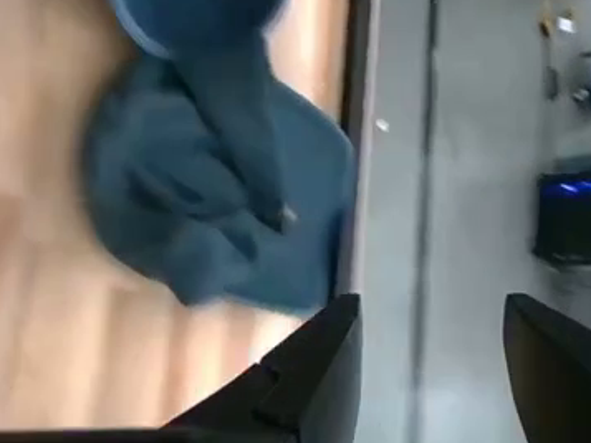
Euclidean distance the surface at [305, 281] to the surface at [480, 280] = 2.143 meters
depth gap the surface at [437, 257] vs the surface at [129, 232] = 1.821 meters
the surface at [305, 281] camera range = 0.438 meters
